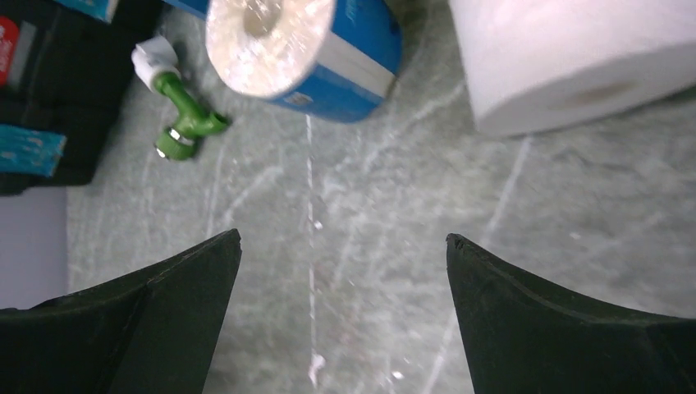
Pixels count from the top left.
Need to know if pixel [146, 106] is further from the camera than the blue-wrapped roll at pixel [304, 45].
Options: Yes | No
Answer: Yes
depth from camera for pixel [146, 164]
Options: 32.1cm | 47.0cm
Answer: 47.0cm
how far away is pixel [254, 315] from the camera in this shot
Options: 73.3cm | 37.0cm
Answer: 37.0cm
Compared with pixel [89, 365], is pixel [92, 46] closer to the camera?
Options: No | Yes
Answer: No
